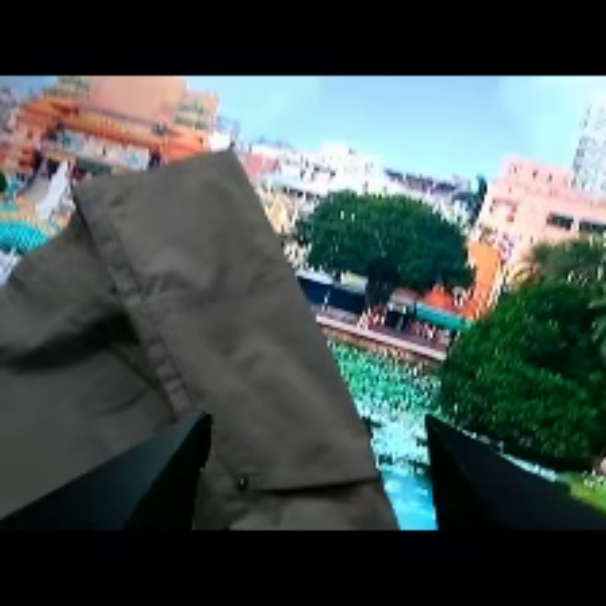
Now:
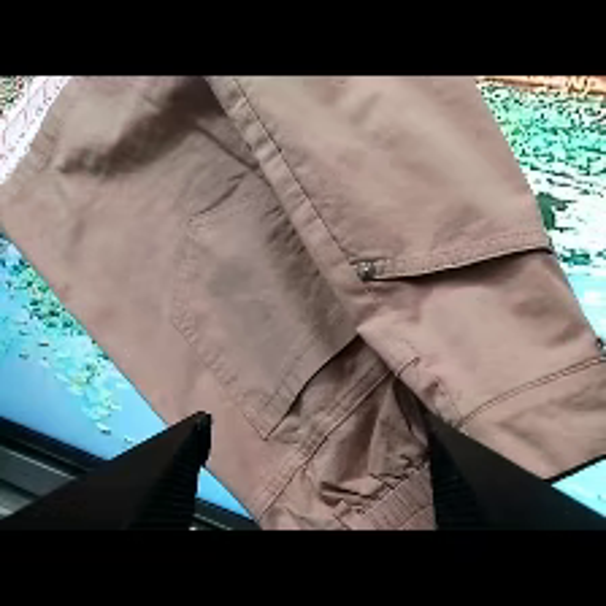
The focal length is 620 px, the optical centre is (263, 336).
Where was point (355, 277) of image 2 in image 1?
[233, 486]
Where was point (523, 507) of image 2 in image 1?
on the gripper
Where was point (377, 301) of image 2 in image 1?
[248, 506]
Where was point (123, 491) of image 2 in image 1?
on the gripper
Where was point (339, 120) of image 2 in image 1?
[230, 369]
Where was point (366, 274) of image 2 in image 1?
[242, 485]
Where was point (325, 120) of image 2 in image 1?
[220, 367]
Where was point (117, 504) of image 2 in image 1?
on the gripper
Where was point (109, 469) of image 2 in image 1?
on the gripper
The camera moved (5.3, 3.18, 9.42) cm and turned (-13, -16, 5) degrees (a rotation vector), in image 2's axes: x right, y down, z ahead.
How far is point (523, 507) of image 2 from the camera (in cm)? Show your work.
Match in image 1: it moves with the camera, so can't triangulate
Depth ≈ 11.0 cm
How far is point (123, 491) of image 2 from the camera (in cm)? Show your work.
Match in image 1: it moves with the camera, so can't triangulate
Depth ≈ 11.6 cm
